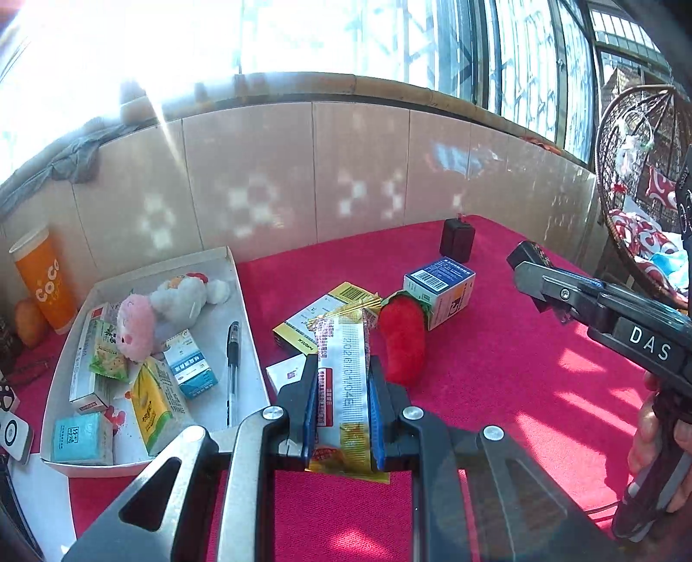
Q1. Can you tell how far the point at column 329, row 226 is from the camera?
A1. 46.9 centimetres.

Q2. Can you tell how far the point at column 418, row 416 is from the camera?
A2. 7.7 centimetres.

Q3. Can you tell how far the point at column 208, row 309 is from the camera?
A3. 31.3 centimetres.

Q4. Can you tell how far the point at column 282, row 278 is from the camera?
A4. 38.2 centimetres.

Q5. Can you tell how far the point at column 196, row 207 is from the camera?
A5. 34.2 centimetres.

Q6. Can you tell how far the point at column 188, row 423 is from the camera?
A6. 15.9 centimetres.

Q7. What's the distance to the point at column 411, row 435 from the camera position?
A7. 7.4 centimetres.

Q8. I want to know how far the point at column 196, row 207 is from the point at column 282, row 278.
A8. 17.4 centimetres.

